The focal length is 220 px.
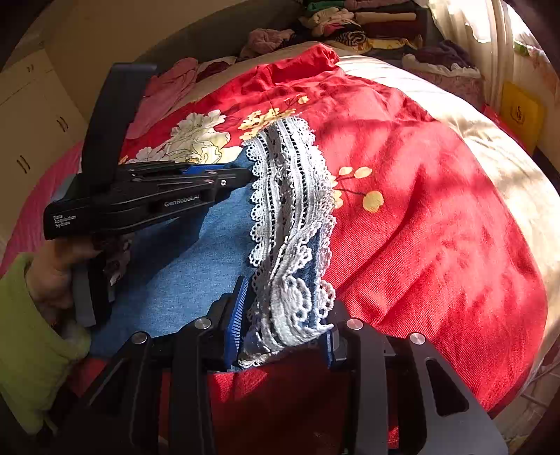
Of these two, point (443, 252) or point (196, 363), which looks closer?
point (196, 363)

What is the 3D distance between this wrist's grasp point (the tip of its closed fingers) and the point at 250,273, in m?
0.022

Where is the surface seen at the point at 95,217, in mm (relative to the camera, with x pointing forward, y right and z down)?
(85, -99, -7)

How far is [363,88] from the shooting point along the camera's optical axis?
9.12 inches

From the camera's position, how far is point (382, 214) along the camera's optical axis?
0.128 meters

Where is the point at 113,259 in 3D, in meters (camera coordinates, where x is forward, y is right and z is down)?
(0.134, -0.131, 0.023)

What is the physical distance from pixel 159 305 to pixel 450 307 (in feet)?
0.633

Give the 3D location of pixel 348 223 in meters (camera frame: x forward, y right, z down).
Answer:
(0.135, 0.046, -0.004)

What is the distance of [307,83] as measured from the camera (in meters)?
0.323

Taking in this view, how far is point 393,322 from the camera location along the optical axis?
0.283ft

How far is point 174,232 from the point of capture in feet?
0.604

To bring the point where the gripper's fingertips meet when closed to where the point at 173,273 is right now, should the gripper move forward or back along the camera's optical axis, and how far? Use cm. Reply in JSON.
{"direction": "forward", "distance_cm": 2.8}

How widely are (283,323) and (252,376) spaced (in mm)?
50

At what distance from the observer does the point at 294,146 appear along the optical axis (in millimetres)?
163

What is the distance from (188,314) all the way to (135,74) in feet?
0.507

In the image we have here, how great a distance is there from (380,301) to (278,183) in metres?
0.110

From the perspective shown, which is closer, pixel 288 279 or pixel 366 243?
pixel 288 279

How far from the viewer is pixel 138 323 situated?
0.455ft

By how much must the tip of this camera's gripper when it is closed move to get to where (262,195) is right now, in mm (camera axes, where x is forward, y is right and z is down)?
(35, -13, -63)

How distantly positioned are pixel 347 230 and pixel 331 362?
3.40 inches

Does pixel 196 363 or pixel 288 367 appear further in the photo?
pixel 288 367

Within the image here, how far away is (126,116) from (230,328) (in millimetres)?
118

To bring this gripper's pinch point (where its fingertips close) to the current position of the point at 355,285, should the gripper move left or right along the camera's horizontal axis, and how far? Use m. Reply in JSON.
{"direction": "right", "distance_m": 0.040}

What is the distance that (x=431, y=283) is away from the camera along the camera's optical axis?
9.0 cm

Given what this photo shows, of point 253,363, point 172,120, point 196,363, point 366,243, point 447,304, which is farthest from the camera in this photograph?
point 172,120

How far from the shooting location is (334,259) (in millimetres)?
126

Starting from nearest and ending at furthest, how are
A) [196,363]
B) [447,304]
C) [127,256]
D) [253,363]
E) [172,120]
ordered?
[196,363]
[447,304]
[253,363]
[127,256]
[172,120]
